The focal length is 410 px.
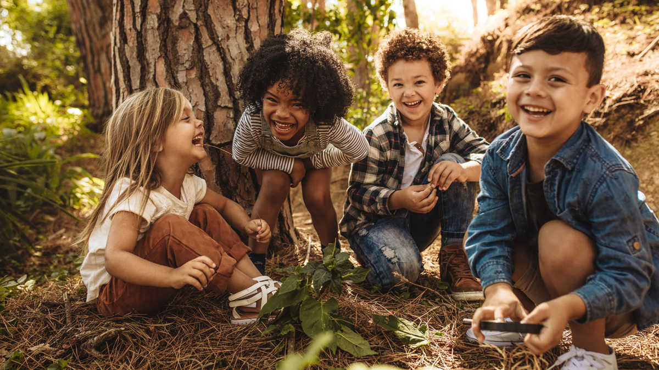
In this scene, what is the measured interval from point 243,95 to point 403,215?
3.69 feet

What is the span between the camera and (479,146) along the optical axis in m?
2.41

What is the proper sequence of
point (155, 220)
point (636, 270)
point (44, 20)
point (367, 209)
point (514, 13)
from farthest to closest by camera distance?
point (44, 20) → point (514, 13) → point (367, 209) → point (155, 220) → point (636, 270)

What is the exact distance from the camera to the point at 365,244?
7.68 ft

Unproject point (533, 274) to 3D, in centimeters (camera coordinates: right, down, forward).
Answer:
(79, 35, 160)

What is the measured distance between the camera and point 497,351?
1.62m

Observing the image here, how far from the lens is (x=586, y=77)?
4.44 ft

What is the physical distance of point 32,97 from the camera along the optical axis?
5.61 metres

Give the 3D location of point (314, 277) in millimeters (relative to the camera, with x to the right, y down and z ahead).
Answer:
(-62, 381, 1694)

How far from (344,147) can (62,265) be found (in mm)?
2476

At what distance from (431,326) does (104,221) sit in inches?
60.6

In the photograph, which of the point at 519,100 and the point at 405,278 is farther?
the point at 405,278

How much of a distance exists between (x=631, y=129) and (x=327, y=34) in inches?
91.3

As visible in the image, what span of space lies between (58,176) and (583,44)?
4.46m

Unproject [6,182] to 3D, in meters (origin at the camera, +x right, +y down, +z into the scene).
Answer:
(-2.81, -0.02, 3.59)

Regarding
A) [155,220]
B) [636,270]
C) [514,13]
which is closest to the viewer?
[636,270]

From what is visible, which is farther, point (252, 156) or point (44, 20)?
point (44, 20)

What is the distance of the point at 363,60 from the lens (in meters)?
4.38

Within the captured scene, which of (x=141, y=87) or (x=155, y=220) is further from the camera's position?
(x=141, y=87)

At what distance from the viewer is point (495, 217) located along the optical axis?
158cm

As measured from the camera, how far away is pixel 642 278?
1.26m

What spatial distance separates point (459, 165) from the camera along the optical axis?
86.7 inches

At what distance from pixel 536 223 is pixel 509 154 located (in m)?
0.28
